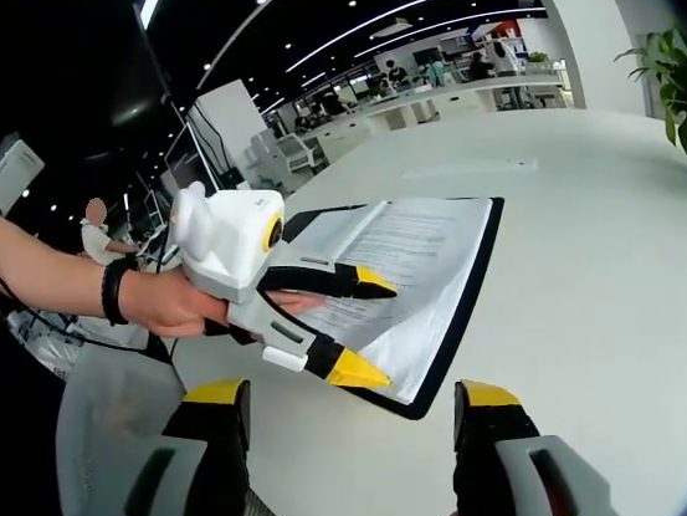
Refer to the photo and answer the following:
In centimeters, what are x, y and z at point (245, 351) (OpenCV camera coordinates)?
(-12.9, 12.1, 31.1)

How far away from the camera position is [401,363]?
7.60 inches

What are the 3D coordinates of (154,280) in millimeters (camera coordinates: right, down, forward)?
(-166, 17, 187)

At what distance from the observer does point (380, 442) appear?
0.513 feet

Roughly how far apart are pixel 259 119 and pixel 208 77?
135.1 centimetres

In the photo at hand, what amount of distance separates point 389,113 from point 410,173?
2759 millimetres

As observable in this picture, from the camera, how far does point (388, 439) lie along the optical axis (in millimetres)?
156

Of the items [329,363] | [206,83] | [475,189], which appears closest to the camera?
[329,363]

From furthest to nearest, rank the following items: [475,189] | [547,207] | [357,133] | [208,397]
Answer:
[357,133], [475,189], [547,207], [208,397]

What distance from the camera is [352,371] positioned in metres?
0.175

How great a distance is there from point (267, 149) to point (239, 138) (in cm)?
96.9

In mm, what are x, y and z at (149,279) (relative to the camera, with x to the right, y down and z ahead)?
(-174, 16, 189)

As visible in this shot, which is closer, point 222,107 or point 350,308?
point 350,308

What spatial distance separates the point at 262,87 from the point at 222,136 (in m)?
1.655

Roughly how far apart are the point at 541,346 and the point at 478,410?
0.136 m

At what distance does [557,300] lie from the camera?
0.565 feet

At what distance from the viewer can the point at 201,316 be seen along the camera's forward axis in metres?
0.189

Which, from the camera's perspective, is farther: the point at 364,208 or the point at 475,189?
the point at 364,208

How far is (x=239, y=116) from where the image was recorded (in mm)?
4030

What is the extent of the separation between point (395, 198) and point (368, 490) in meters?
0.446

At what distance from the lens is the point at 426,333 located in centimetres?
20.5

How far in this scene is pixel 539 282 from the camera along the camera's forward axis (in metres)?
0.196

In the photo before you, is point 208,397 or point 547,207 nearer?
point 208,397
